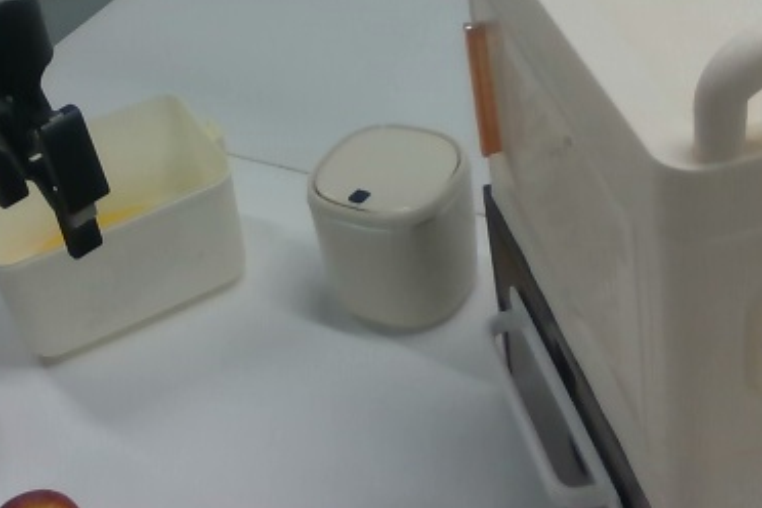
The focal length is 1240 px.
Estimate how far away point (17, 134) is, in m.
0.721
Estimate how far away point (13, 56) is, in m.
0.695
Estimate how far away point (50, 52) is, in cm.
72.1
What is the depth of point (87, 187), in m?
0.714
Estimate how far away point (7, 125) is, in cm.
72.7
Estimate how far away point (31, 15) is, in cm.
70.3
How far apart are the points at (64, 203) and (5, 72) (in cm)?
8.2
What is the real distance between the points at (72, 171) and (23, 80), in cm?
5.8
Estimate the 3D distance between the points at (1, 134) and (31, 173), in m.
0.029
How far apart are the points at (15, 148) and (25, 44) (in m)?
0.065
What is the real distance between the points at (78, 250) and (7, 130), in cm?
8.5
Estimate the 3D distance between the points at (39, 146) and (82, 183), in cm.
4.2
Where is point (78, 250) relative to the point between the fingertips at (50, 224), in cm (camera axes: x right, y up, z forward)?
2.3, -1.3, -4.4
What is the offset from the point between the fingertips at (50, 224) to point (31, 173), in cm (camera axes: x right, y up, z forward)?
-0.2, 3.5, -6.9
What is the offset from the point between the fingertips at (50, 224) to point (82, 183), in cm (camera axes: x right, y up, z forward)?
2.7, 2.9, -6.6
